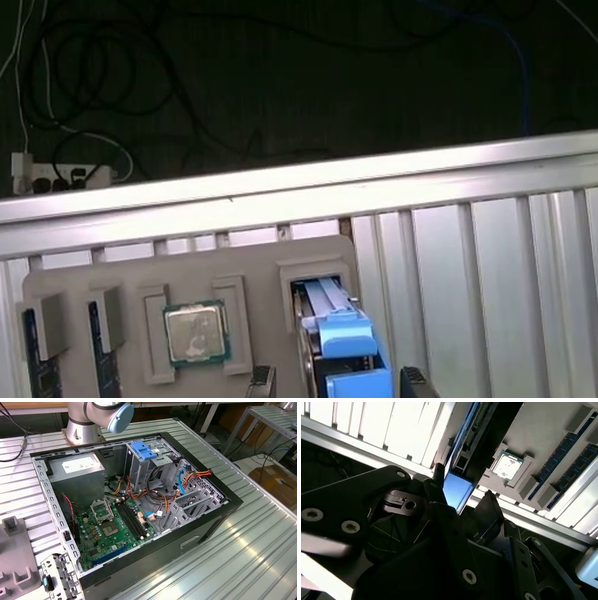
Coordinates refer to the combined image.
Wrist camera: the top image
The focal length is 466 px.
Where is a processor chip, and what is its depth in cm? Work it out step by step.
Location: (196, 334)
Edges: (166, 336), (226, 329)
Apparent size = √((226 − 166)² + (336 − 329)²) = 60 px
Actual size ≈ 3.6 cm
Depth = focal length × actual size ÷ apparent size = 466 × 3.6 ÷ 60 = 28.0 cm
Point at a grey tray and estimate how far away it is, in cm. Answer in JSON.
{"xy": [136, 288], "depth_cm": 28.6}
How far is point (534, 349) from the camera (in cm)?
30.9
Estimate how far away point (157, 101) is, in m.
1.110
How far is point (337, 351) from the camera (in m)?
0.153
